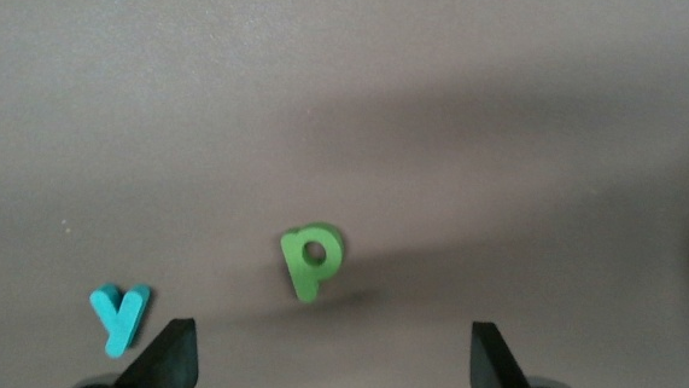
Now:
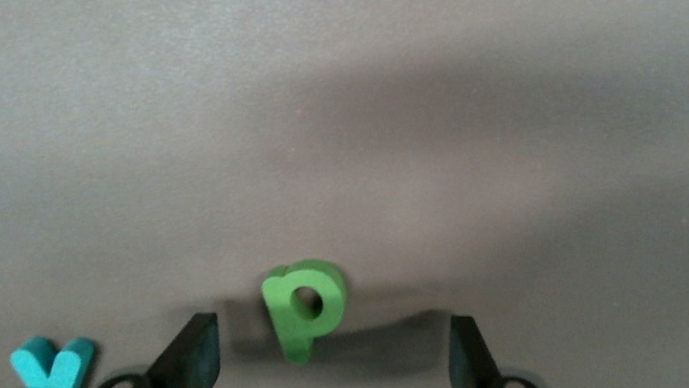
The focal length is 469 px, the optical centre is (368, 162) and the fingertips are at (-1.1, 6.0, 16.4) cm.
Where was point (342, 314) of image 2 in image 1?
[340, 264]
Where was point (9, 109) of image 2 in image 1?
[94, 109]
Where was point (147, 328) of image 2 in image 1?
[191, 276]
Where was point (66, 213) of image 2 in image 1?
[133, 188]
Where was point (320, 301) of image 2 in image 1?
[324, 252]
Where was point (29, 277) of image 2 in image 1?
[103, 236]
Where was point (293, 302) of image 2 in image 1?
[304, 252]
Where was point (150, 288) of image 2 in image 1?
[193, 244]
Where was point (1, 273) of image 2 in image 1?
[82, 234]
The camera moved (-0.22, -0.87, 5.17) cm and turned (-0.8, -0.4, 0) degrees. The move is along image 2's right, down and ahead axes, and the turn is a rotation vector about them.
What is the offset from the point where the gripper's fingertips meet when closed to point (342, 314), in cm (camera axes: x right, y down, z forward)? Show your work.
In image 1: (340, 264)
Lens distortion: small
Without the rotation = (340, 264) rotated by (0.8, 0.4, 0) degrees = (343, 257)
Parallax in y = 257 - 314 = -57 px
Pixels from centre = 257 - 162 = 95 px
Depth = (focal length * move down - pixels from centre * move ahead) / parallax = (469 * (-0.87) - 95 * 5.17) / (-57) = (-408.03 - 491.15) / (-57) = -899.18 / (-57) = 15.8 cm
Right of the camera = (x - centre x) * depth / focal length = (342 - 368) * 15.8 / 469 = -0.9 cm
Down from the camera = (y - centre y) * depth / focal length = (314 - 162) * 15.8 / 469 = 5.1 cm
Offset = (right, down, depth) - fingertips = (-0.9, 5.1, 15.8) - (-1.1, 6.0, 16.4) = (0.2, -0.9, -0.6) cm
Is that point where the fingertips would close? yes
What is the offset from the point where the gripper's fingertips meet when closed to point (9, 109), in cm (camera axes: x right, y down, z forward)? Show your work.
In image 1: (94, 109)
Lens distortion: small
Without the rotation = (94, 109) rotated by (0.8, 0.4, 0) degrees = (98, 103)
Parallax in x = 98 - 9 = 89 px
Pixels from centre = 98 - 368 = -270 px
Depth = (focal length * move right - pixels from centre * move ahead) / parallax = (469 * (-0.22) - (-270) * 5.17) / 89 = (-103.18 - (-1395.9)) / 89 = 1292.72 / 89 = 14.5 cm
Right of the camera ~ -11.3 cm
Down from the camera ~ -1.7 cm
Offset = (right, down, depth) - fingertips = (-11.3, -1.7, 14.5) - (-1.1, 6.0, 16.4) = (-10.2, -7.7, -1.9) cm
Is that point where the fingertips would close? no
